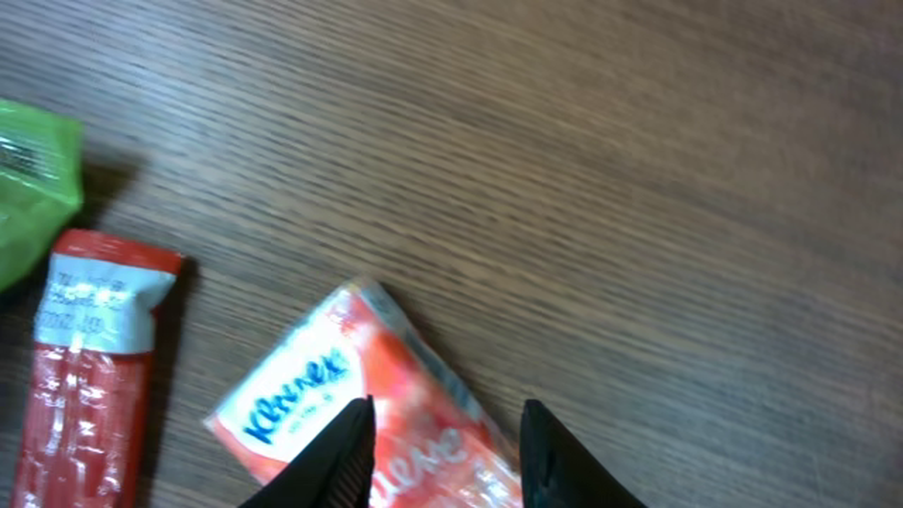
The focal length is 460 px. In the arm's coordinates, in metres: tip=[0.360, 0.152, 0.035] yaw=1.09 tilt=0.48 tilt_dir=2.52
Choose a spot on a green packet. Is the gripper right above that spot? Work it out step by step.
Green packet: pixel (43, 198)
Spot straight below the gripper: (441, 398)
Offset right in the picture ~ -0.111 m
Offset up in the picture ~ 0.050 m
Picture right, in the arm's axes = (cos(yaw), sin(yaw)) = (cos(1.09), sin(1.09)) = (0.462, 0.887)
Picture up, in the arm's axes = (-sin(yaw), cos(yaw)) = (-0.887, 0.462)
Move = offset right * picture right + offset up * picture up = -0.111 * (0.462, 0.887) + 0.050 * (-0.887, 0.462) = (-0.096, -0.075) m
Target = tip + move = (0.360, 0.152) + (-0.096, -0.075) = (0.264, 0.077) m
Length of the move = sqrt((-0.096)**2 + (-0.075)**2) = 0.122 m
Lined up (within 0.02 m)? 0.122 >= 0.02, so no
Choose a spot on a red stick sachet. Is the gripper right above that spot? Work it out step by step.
Red stick sachet: pixel (110, 277)
Spot straight below the gripper: (441, 398)
Offset right in the picture ~ -0.090 m
Offset up in the picture ~ 0.028 m
Picture right, in the arm's axes = (cos(yaw), sin(yaw)) = (cos(1.09), sin(1.09)) = (0.462, 0.887)
Picture up, in the arm's axes = (-sin(yaw), cos(yaw)) = (-0.887, 0.462)
Move = offset right * picture right + offset up * picture up = -0.090 * (0.462, 0.887) + 0.028 * (-0.887, 0.462) = (-0.066, -0.067) m
Target = tip + move = (0.360, 0.152) + (-0.066, -0.067) = (0.294, 0.085) m
Length of the move = sqrt((-0.066)**2 + (-0.067)**2) = 0.094 m
Lined up (within 0.02 m)? 0.094 >= 0.02, so no
